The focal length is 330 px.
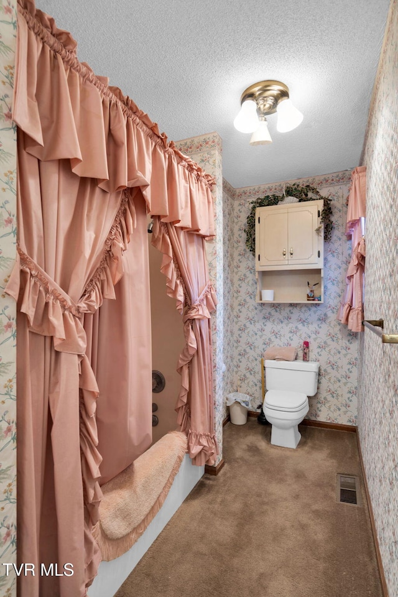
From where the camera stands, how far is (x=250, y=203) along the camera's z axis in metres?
3.78

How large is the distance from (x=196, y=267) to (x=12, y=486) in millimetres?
1668

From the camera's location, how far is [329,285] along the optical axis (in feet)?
11.3

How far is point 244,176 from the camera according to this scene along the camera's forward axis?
3.45m

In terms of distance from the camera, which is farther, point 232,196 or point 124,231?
point 232,196

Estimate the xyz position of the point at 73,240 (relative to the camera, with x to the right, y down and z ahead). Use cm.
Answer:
(-49, -23, 127)

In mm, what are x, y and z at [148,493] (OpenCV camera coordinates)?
(-273, 1050, 1759)

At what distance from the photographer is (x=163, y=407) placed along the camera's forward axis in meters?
2.79

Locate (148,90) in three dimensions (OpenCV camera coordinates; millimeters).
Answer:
(-313, -1302, 2045)

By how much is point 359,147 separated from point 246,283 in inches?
68.2

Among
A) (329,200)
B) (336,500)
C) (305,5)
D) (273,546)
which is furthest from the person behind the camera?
(329,200)

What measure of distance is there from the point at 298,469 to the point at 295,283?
1.82 m

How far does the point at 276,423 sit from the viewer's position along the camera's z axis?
294 cm

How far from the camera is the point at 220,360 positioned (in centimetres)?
264

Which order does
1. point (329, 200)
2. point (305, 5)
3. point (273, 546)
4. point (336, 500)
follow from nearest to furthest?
point (305, 5), point (273, 546), point (336, 500), point (329, 200)

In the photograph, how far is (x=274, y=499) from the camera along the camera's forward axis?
226cm

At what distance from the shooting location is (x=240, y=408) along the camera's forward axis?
3566mm

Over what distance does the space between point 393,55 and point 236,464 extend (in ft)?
9.17

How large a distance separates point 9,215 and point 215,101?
5.65 feet

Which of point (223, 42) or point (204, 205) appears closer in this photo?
point (223, 42)

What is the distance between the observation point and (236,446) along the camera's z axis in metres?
3.03

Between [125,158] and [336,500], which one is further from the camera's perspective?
[336,500]

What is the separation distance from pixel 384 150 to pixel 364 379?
1717 millimetres
